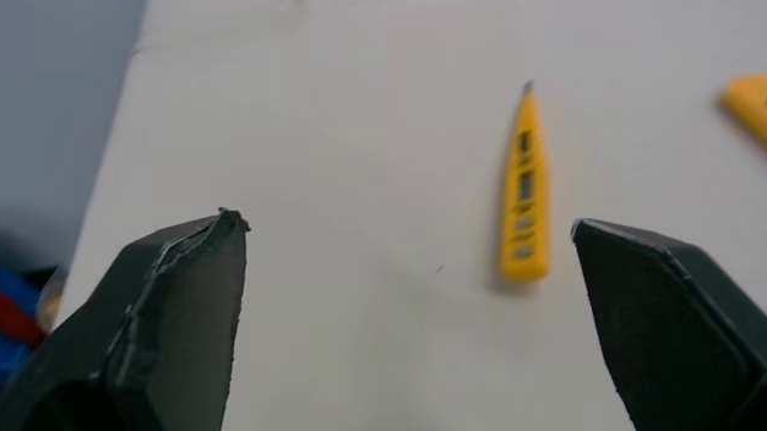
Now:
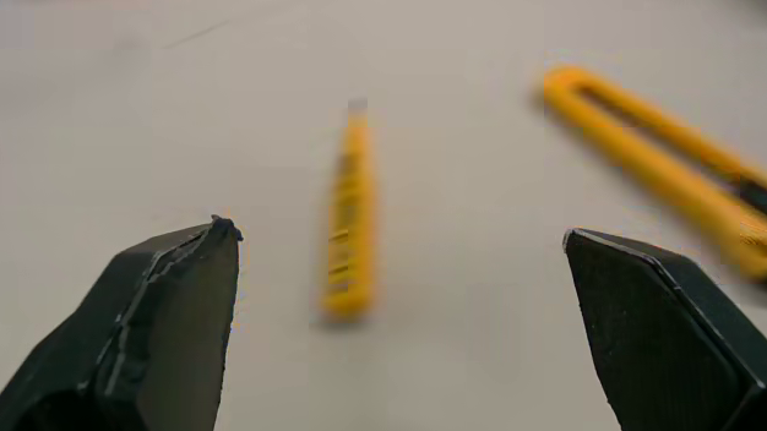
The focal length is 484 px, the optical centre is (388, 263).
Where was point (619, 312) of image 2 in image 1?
on the gripper
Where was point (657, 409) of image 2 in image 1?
on the gripper
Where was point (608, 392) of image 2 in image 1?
on the gripper
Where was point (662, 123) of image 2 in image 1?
out of view
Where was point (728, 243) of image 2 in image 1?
out of view
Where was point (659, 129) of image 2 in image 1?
out of view
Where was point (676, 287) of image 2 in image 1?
on the gripper
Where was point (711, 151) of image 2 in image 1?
out of view
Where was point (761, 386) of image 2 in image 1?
on the gripper
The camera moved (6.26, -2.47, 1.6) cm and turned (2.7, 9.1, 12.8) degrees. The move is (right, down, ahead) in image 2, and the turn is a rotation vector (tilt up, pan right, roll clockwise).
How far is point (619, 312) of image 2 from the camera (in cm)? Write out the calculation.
Match in image 1: it moves with the camera, so can't triangulate
Depth by eye: about 8.0 cm
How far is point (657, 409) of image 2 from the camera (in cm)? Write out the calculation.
Match in image 1: it moves with the camera, so can't triangulate
Depth by eye: about 7.0 cm
